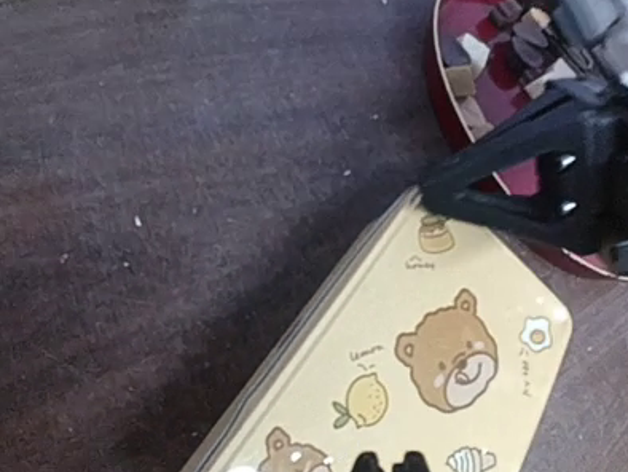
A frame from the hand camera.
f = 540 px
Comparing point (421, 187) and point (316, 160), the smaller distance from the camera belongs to point (421, 187).
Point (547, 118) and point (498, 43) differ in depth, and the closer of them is point (547, 118).
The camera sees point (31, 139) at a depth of 234 mm.
